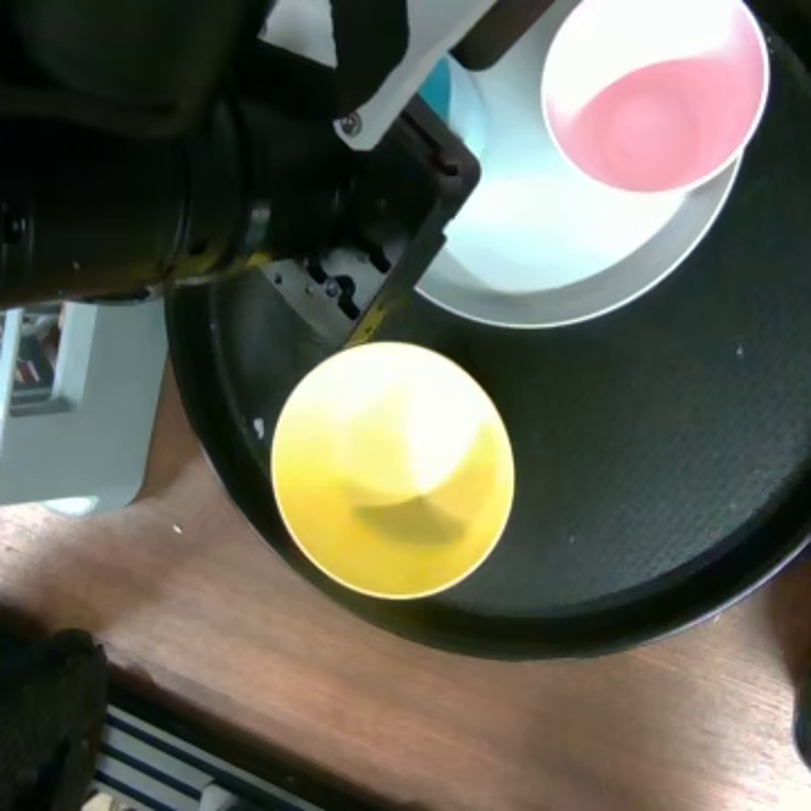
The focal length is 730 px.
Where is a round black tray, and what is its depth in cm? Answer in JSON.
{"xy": [697, 408], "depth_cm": 34.7}
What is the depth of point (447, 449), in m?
0.38
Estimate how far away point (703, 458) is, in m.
0.35
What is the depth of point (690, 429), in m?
0.35
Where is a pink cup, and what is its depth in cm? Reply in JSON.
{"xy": [658, 64], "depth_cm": 31.6}
